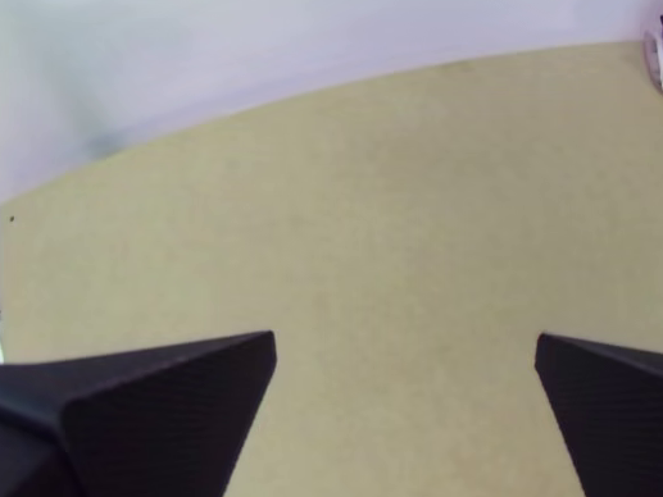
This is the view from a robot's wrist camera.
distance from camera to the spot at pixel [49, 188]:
0.443 meters
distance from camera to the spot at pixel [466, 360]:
0.369 meters
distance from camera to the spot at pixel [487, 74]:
0.499 meters
